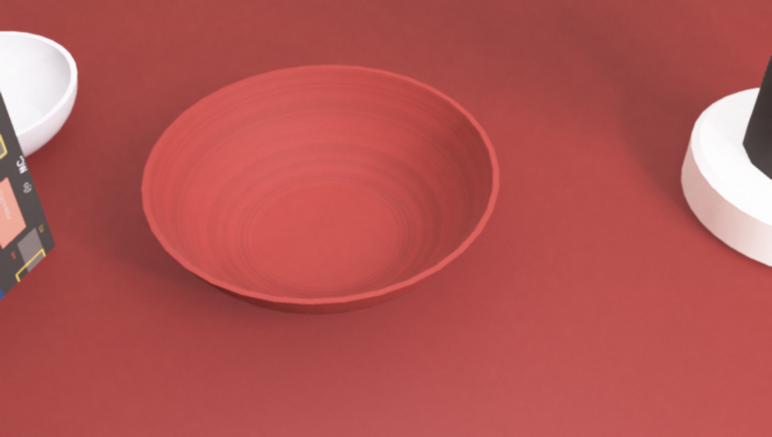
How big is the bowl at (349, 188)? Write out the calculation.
Real size ≈ 18.0 cm
Edge pixels: (142, 198), (498, 181)
Size in the image = √((498 - 142)² + (198 - 181)²) = 356 px
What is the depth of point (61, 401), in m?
0.452
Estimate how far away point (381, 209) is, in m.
0.540
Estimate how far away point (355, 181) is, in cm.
55.6
